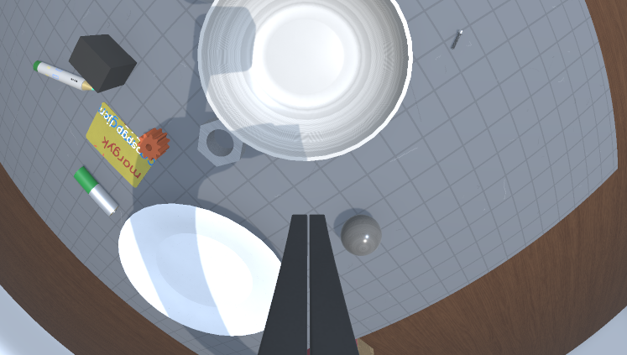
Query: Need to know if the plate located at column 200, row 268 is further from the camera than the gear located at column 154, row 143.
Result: yes
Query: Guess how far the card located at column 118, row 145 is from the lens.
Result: roughly 25.1 cm
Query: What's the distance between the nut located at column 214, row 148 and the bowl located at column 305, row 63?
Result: roughly 10.6 cm
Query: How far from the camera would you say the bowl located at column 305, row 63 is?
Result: roughly 21.6 cm
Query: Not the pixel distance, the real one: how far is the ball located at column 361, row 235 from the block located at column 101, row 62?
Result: roughly 26.8 cm
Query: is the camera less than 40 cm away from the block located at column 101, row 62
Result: yes
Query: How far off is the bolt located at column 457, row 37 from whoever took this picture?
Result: roughly 20.1 cm
